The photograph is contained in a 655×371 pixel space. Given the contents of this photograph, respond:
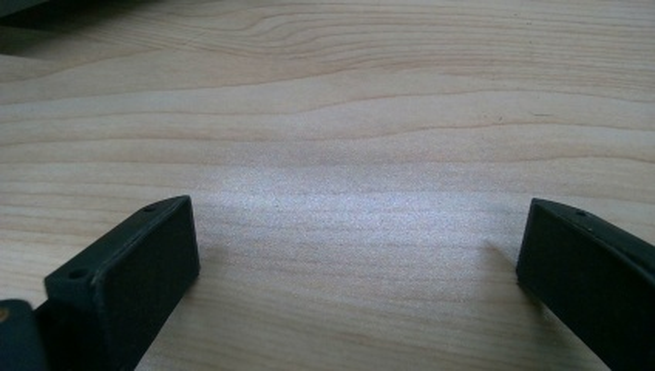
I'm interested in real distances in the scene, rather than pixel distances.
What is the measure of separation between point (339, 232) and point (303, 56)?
76 millimetres

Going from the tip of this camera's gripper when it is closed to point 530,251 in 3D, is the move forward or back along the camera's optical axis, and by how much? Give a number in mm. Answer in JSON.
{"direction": "back", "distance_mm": 32}

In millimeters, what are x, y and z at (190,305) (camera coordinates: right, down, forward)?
(-38, 34, 94)

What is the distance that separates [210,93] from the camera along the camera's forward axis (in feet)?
0.419

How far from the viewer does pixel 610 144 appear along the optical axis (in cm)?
11.9

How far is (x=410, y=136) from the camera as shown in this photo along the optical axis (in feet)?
0.393

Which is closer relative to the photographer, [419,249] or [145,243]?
[145,243]

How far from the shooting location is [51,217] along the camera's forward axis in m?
0.105

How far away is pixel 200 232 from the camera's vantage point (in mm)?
103

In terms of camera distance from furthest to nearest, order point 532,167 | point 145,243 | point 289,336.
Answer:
point 532,167 → point 289,336 → point 145,243

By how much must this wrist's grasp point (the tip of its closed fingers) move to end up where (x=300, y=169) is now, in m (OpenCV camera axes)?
(-0.018, -0.012, 0.001)

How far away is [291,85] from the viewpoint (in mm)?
130

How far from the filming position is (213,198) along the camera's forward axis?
0.355ft

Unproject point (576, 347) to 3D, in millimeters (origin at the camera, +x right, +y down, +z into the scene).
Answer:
(64, 41, 85)

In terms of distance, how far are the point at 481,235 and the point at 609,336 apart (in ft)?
0.141

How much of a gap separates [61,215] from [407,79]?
129 millimetres

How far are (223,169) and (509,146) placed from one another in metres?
0.100

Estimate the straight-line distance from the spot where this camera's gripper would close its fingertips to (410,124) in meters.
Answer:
0.037

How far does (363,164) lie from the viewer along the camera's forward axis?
0.114 m

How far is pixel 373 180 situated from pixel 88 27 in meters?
0.139

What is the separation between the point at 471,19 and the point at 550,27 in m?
0.034

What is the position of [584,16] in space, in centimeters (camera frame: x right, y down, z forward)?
(11.5, -7.5, 14.8)

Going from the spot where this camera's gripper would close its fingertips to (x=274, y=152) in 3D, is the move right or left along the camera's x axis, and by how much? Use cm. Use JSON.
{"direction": "left", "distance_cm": 2.7}

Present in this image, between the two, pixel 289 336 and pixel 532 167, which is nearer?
pixel 289 336

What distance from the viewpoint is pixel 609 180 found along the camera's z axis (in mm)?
113

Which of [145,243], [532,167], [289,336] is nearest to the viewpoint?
[145,243]

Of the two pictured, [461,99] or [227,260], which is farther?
[461,99]
